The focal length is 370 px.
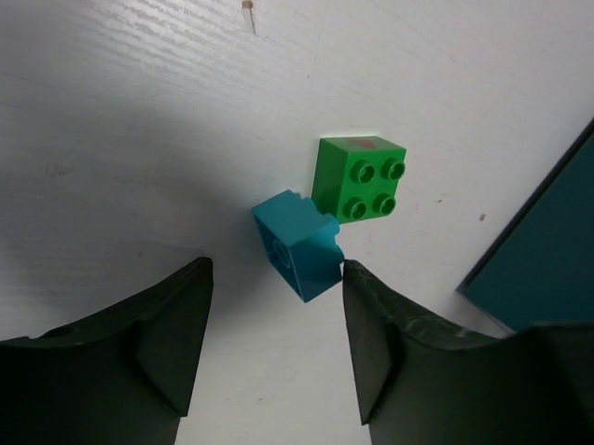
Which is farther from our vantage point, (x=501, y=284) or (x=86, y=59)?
(x=501, y=284)

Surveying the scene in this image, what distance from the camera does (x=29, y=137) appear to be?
0.327ft

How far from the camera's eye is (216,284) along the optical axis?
158 mm

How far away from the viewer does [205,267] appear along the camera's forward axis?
0.136 metres

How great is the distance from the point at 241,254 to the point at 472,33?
5.68 inches

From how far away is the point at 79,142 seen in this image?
106mm

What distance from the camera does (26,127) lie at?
98mm

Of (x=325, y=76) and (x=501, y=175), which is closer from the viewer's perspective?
(x=325, y=76)

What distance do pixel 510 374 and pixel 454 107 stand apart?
0.563 feet

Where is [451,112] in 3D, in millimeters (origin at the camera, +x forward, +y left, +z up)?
(185, -78, 55)

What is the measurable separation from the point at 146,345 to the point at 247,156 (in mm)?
78

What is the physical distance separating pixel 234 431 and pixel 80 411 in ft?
0.598

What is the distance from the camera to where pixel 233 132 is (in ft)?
0.428

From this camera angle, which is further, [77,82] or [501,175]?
[501,175]

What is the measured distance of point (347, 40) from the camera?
0.448ft

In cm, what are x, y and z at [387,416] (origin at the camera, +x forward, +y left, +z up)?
(7.9, -2.0, -4.2)

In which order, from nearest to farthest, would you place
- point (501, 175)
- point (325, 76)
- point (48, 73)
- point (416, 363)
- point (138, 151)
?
point (416, 363), point (48, 73), point (138, 151), point (325, 76), point (501, 175)

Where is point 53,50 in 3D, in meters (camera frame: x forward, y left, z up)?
(0.094, 0.064, 0.045)

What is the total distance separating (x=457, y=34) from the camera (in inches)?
6.41

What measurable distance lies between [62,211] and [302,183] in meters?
0.089

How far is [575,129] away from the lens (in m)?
0.260

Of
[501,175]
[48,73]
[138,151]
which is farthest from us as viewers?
[501,175]

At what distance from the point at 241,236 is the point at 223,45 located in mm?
73
